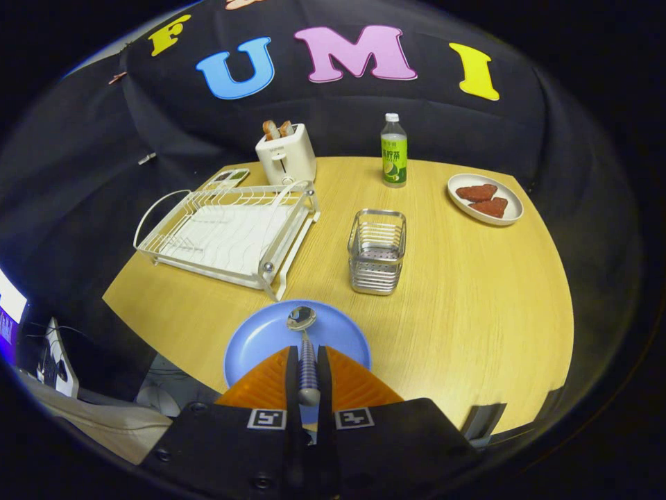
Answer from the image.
Q1. Judge whether the plate at (266, 337) lies more than 510 mm away from the camera.
A1. nope

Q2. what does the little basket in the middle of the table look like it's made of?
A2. it looks like it's made of shiny metal.

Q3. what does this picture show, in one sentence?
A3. it's a wide-angle view of a gripper holding a metal utensil over a table set with kitchen items.

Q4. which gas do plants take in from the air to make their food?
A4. they take in carbon dioxide.

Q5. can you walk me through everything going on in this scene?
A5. a gripper with orange fingers is holding a shiny metal utensil over a blue plate on a light wooden table. around it are a white dish rack, a toaster with bread in it, a metal basket, a green-labelled bottle and a pale dish with two reddish-brown pieces of food. behind the table there's dark cloth with big colorful letters on it, including u, m and i.

Q6. The bottle at (394, 153) from the plate at (266, 337), distance (millimeters)?
A6. 489

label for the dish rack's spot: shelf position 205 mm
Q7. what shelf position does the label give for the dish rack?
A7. the label says 205 mm.

Q8. How far is the bottle at (394, 153) from where the picture was taken (millimeters)?
A8. 461

